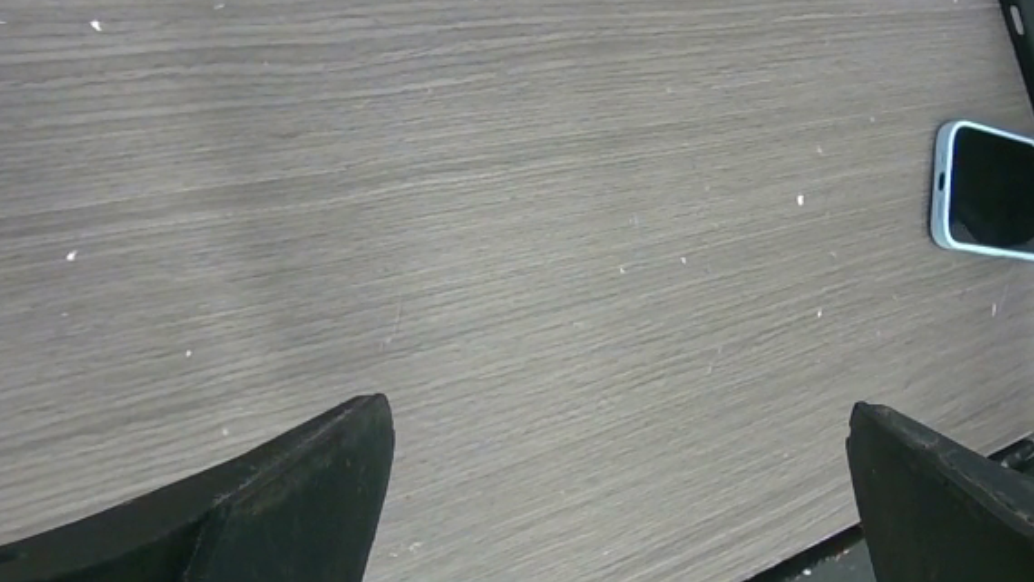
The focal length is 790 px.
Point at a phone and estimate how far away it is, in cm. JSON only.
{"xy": [1007, 196], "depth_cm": 49.1}
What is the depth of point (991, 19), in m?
0.48
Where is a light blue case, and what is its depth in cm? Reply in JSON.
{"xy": [955, 127], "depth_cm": 46.2}
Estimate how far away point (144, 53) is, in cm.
25.1
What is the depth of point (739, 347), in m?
0.40
